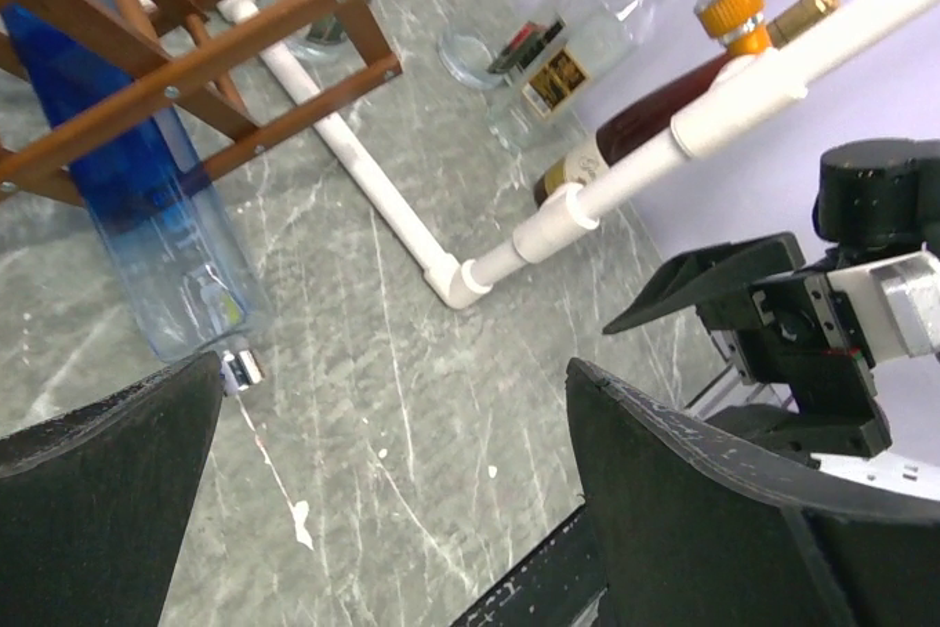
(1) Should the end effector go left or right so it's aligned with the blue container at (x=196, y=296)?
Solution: Left.
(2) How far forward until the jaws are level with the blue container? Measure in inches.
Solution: Around 5.4 inches.
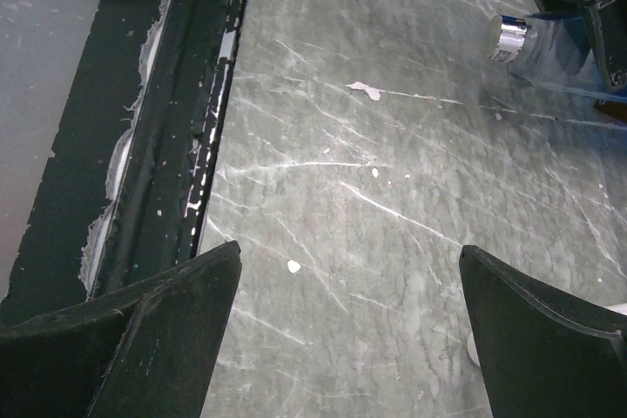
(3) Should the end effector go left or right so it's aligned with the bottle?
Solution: Right.
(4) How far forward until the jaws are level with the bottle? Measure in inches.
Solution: Around 8.5 inches.
